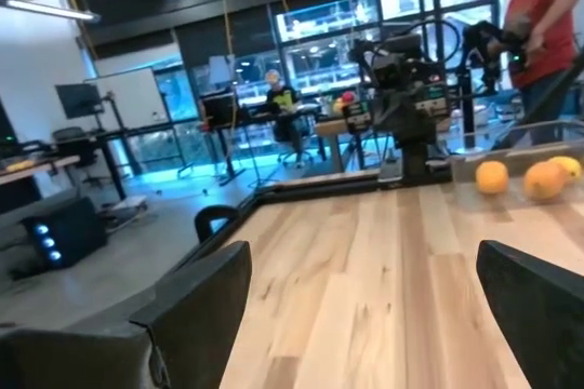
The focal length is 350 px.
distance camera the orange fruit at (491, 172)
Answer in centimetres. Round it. Approx. 56 cm.
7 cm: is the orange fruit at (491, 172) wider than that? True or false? False.
